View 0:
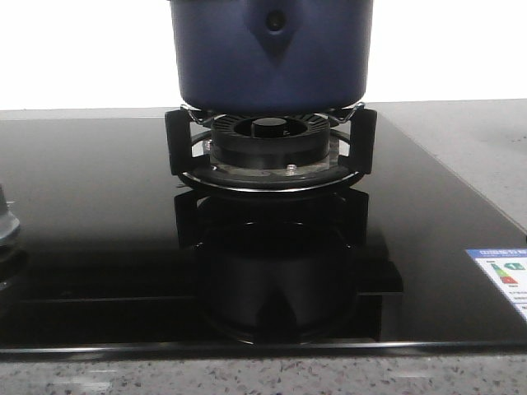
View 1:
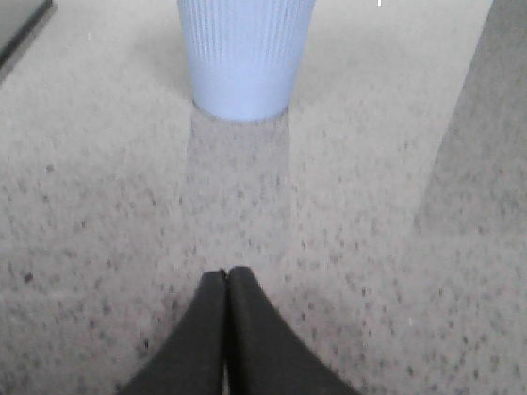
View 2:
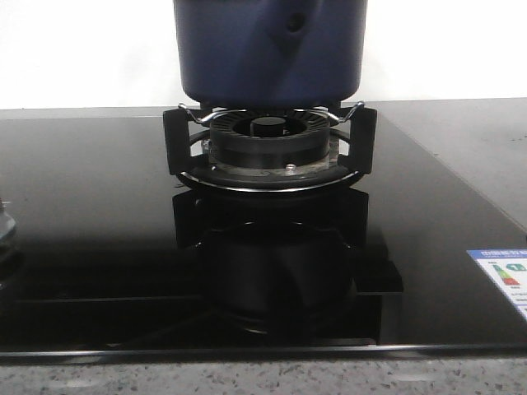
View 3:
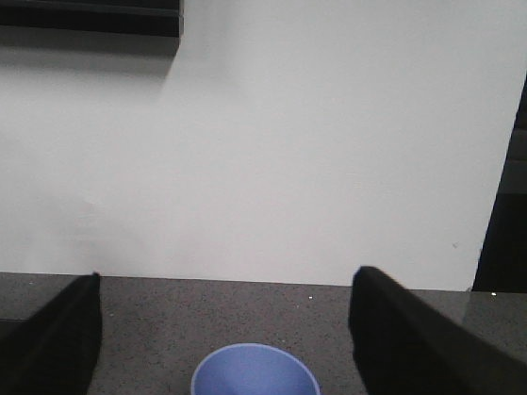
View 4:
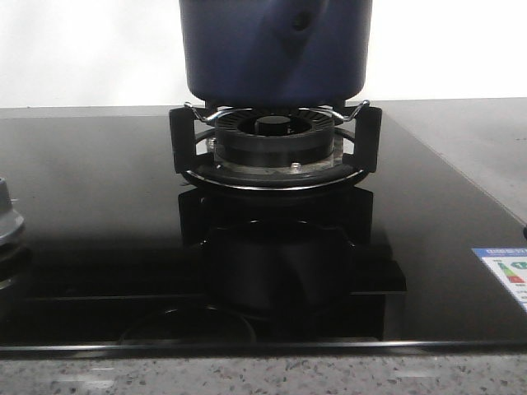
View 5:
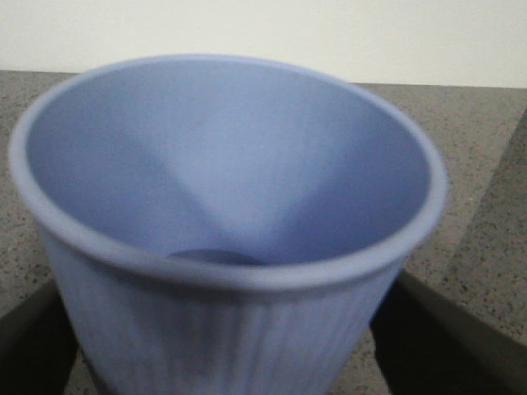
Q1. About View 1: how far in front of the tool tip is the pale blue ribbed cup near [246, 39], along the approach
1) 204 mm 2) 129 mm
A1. 2

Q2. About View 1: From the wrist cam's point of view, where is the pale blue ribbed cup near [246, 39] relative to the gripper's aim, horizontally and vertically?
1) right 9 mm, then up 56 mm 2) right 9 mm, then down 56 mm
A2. 1

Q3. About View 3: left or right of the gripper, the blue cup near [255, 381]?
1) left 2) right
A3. 2

